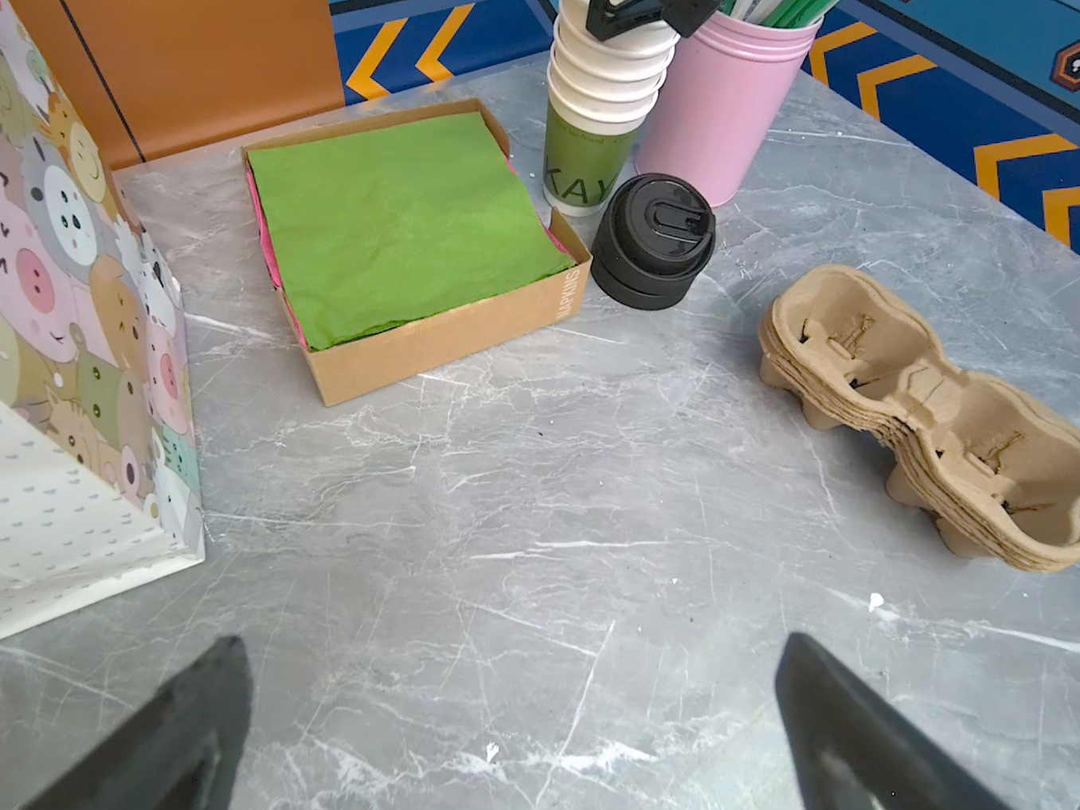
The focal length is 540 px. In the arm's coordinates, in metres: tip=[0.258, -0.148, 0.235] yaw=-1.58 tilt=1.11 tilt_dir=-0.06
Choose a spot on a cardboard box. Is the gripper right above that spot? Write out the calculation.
Cardboard box: pixel (455, 340)
Spot straight below the gripper: (475, 740)
Error right in the image ≈ -0.025 m
Error up in the image ≈ 0.218 m
Image right, in the arm's axes = (cos(yaw), sin(yaw)) = (cos(-1.58), sin(-1.58)) = (-0.009, -1.000)
Image up, in the arm's axes = (-sin(yaw), cos(yaw)) = (1.000, -0.009)
Move = error right × image right + error up × image up = -0.025 × (-0.009, -1.000) + 0.218 × (1.000, -0.009) = (0.218, 0.023) m
Goal = tip + move = (0.258, -0.148) + (0.218, 0.023) = (0.476, -0.125) m
Distance to move = √(0.218² + 0.023²) = 0.219 m
Lined up (within 0.02 m)? 0.219 ≥ 0.02, so no
